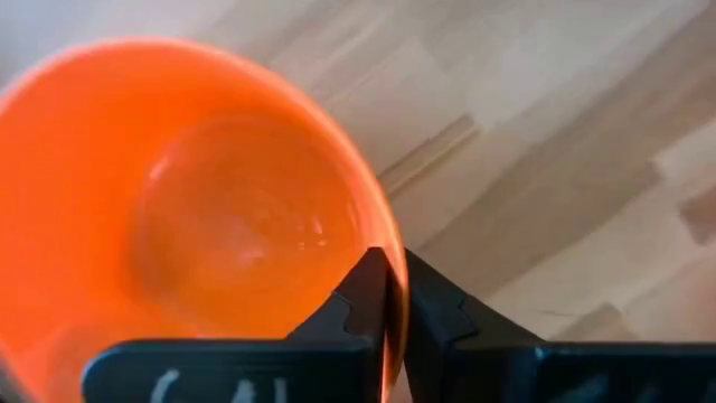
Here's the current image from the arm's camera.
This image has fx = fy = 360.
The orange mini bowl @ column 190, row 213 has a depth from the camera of 13.6 cm.
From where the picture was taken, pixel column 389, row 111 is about 13.7 cm away.
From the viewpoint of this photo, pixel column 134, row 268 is 13.5 cm away.
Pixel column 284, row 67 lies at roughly 13.3 cm from the camera.
